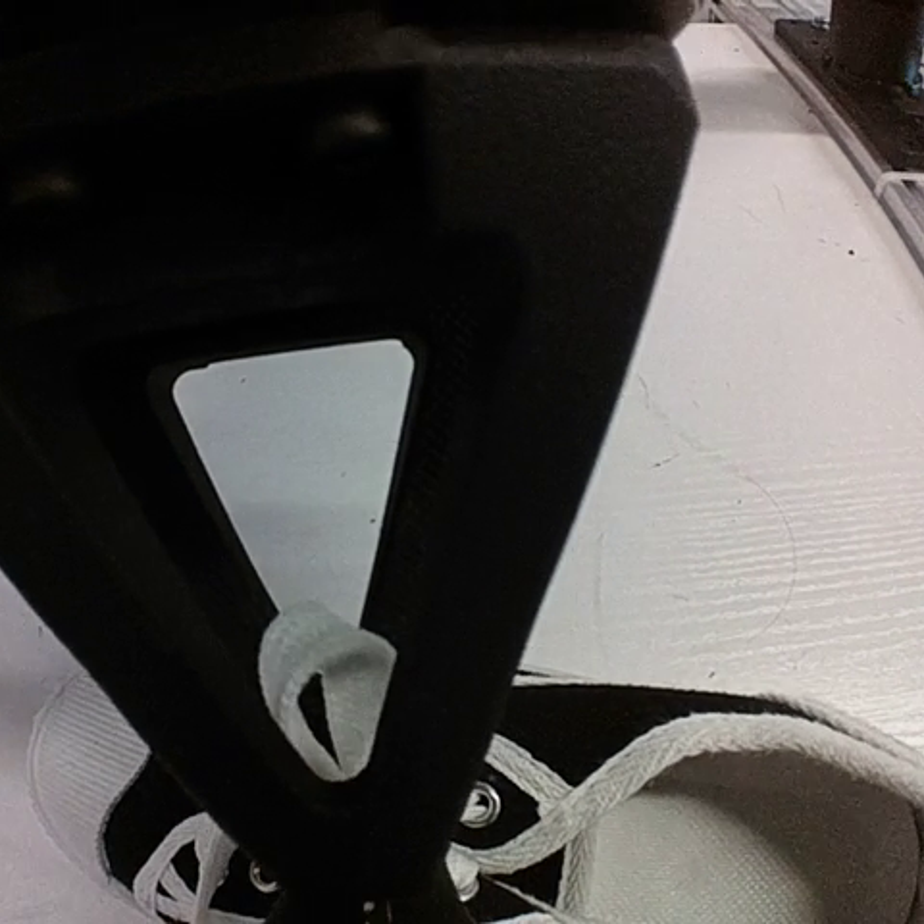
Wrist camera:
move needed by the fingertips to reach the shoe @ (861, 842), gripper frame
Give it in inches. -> About 4.1 in to the right, 1.3 in down and 0.4 in back.
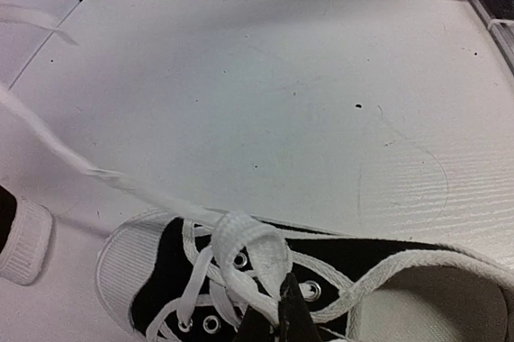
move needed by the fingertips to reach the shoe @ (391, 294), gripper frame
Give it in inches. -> About 2.1 in to the right, 1.6 in down and 0.7 in forward.
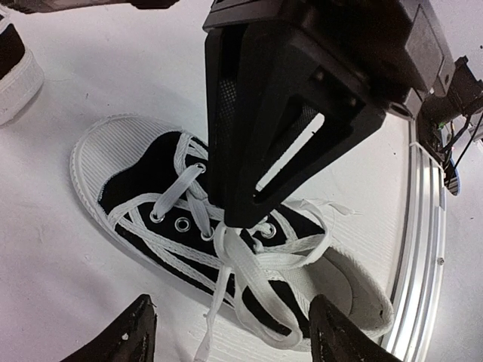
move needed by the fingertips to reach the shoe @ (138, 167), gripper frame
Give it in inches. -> About 2.4 in to the left, 1.0 in up and 3.1 in forward.
